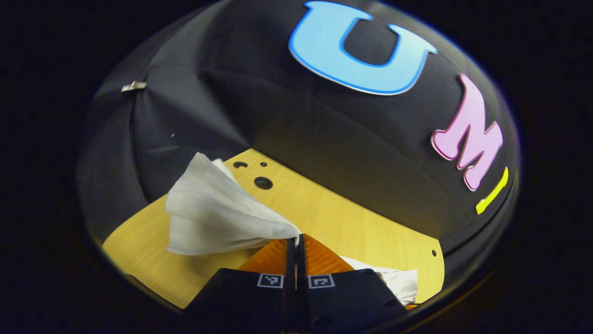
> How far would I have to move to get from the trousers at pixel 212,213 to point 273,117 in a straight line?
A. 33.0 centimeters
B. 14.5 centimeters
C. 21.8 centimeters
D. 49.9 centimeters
A.
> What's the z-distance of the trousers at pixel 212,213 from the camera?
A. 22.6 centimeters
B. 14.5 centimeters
B.
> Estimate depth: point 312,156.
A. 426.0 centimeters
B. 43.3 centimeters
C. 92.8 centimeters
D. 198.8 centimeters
B.
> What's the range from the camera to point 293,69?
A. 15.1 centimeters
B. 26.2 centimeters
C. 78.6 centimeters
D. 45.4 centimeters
B.
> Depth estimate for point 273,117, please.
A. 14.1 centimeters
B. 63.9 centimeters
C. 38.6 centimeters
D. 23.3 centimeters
C.
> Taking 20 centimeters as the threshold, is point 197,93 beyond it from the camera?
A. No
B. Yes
B.
